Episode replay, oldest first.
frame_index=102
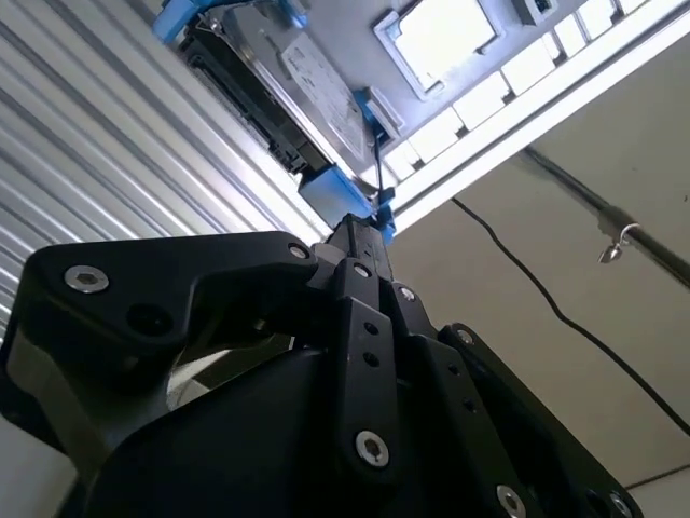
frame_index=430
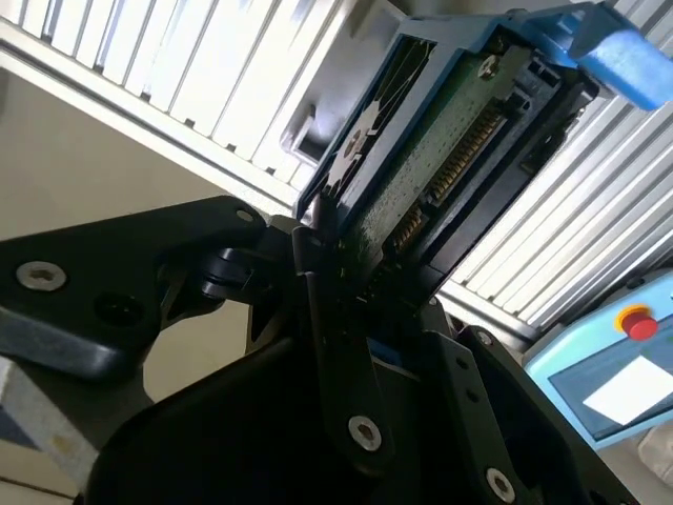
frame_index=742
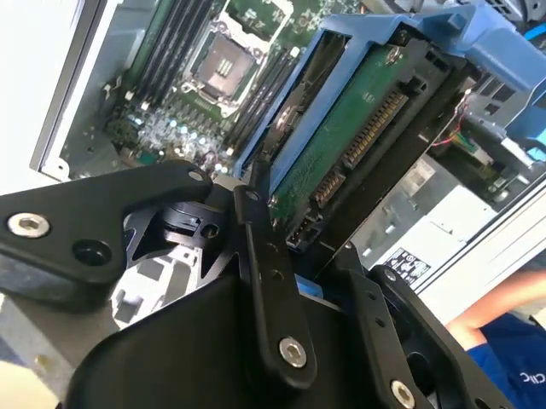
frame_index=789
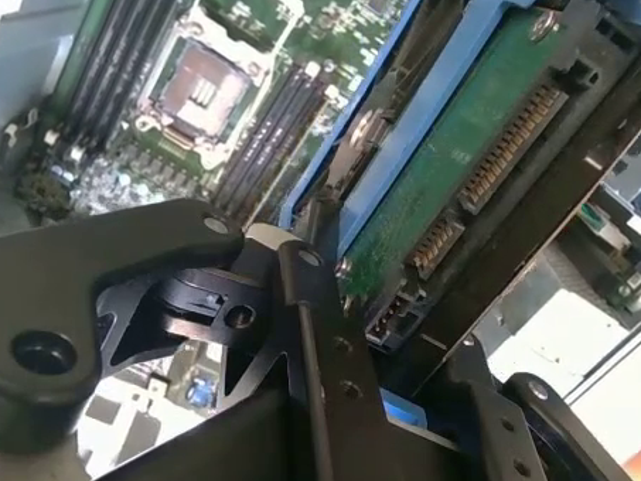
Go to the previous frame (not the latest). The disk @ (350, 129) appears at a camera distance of 11 cm.
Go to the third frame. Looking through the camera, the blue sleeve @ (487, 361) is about 77 cm away.
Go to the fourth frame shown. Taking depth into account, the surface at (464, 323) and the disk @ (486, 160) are 3 cm apart.
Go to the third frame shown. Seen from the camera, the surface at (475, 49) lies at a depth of 8 cm.
